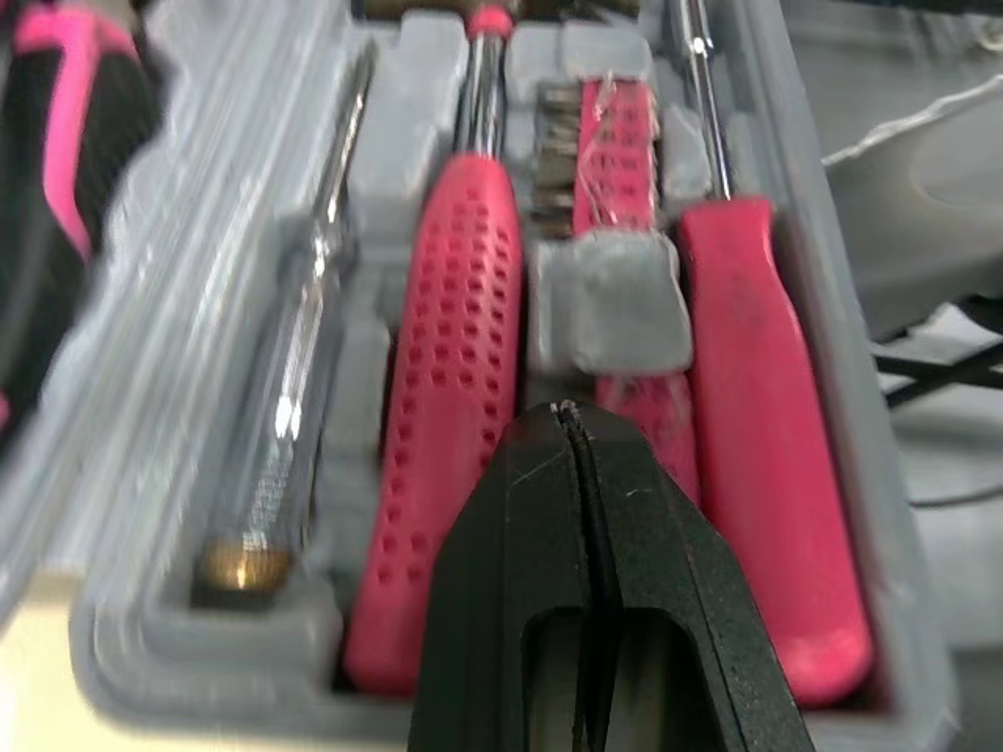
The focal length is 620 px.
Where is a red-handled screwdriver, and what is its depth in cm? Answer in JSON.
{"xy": [771, 489], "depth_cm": 9.2}
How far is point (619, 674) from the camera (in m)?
0.06
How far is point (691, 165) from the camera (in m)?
0.13
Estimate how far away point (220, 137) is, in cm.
12.5
